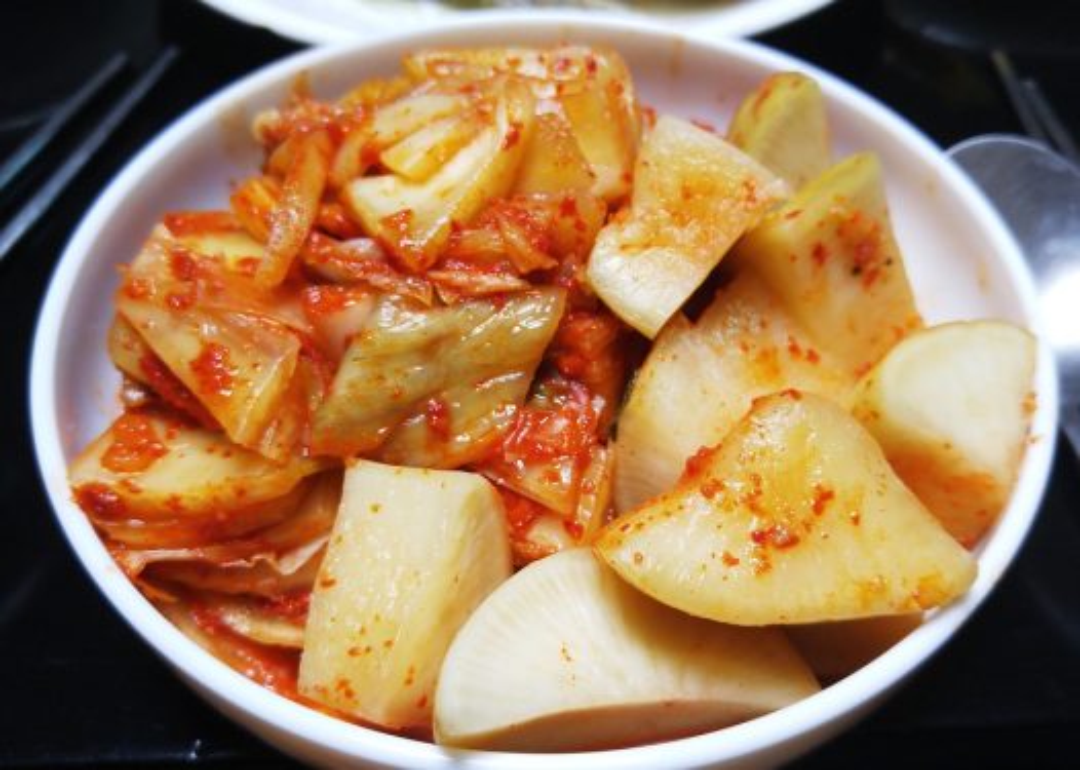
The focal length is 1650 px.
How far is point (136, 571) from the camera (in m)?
0.23
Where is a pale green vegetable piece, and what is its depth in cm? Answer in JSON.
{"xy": [436, 378], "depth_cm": 23.6}
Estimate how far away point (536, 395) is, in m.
0.24
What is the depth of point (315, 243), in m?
0.25
